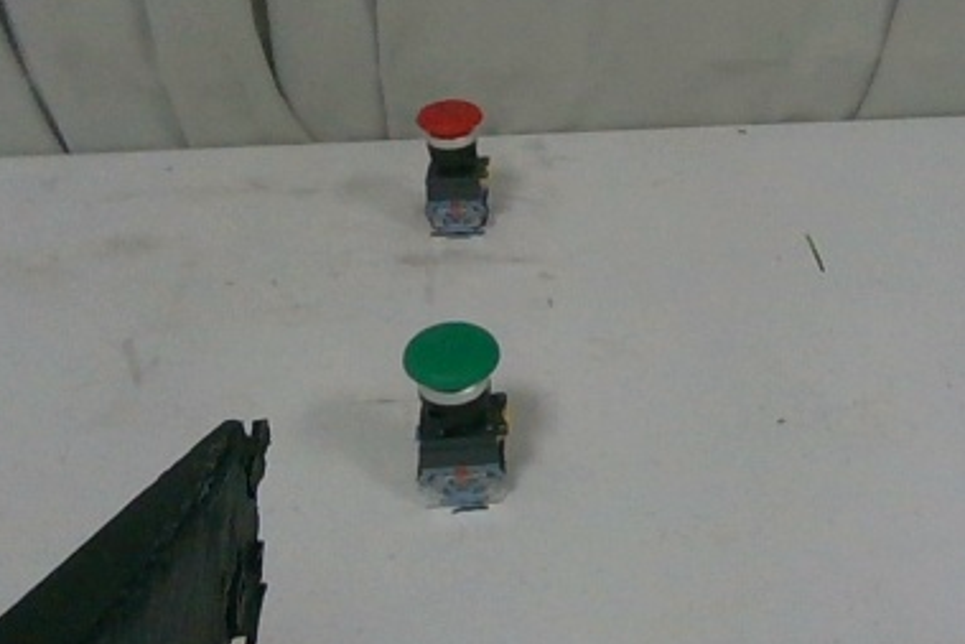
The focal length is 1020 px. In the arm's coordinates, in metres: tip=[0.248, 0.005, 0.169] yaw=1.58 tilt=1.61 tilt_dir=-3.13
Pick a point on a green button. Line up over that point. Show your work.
Green button: pixel (449, 357)
Going straight down, the gripper lands: below the picture
Offset right in the picture ≈ -0.054 m
Offset up in the picture ≈ 0.243 m
Picture right, in the arm's axes = (cos(yaw), sin(yaw)) = (cos(1.58), sin(1.58)) = (-0.009, 1.000)
Picture up, in the arm's axes = (-sin(yaw), cos(yaw)) = (-1.000, -0.009)
Move = offset right × picture right + offset up × picture up = -0.054 × (-0.009, 1.000) + 0.243 × (-1.000, -0.009) = (-0.243, -0.056) m
New position = tip + move = (0.248, 0.005) + (-0.243, -0.056) = (0.005, -0.051) m
Length of the move = √((-0.243)² + (-0.056)²) = 0.249 m
Already lined up (within 0.02 m)? 0.249 ≥ 0.02, so no
